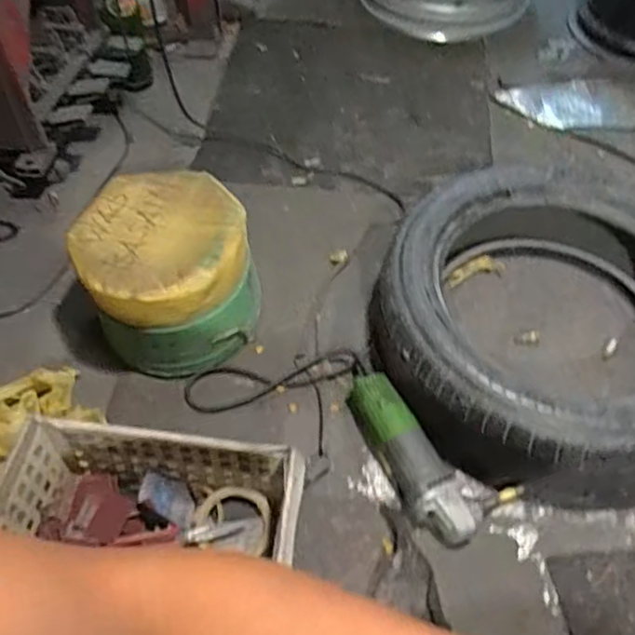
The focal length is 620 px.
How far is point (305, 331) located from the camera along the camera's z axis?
3.260 ft

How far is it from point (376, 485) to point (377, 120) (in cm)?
84.9

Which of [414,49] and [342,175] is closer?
[342,175]

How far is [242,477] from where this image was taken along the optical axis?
2.610ft

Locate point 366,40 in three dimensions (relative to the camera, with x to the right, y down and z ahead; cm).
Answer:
(13.2, -74.6, 165.7)

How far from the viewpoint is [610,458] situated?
73.6 cm

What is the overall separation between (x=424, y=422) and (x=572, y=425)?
0.624 ft

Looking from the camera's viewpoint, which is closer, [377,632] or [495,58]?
[377,632]

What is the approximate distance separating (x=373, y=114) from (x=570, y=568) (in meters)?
1.008

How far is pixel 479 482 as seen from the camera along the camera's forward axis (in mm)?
824

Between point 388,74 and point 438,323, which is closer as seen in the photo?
point 438,323

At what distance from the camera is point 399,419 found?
0.823 meters

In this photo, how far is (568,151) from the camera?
129.7cm

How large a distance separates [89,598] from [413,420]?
609mm

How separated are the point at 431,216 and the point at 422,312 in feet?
0.590

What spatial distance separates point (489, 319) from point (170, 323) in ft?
1.691

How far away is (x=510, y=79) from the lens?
145.9cm

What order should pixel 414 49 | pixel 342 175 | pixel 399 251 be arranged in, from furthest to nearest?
pixel 414 49 → pixel 342 175 → pixel 399 251

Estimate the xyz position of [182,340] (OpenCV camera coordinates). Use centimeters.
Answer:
(-19.3, 3.2, 87.4)

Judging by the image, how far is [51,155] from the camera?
47.26 inches

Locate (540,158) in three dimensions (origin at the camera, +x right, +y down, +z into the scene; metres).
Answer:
(0.480, -0.342, 1.325)

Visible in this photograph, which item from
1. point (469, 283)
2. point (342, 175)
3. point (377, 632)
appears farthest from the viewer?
point (342, 175)

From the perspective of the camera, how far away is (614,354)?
956 millimetres
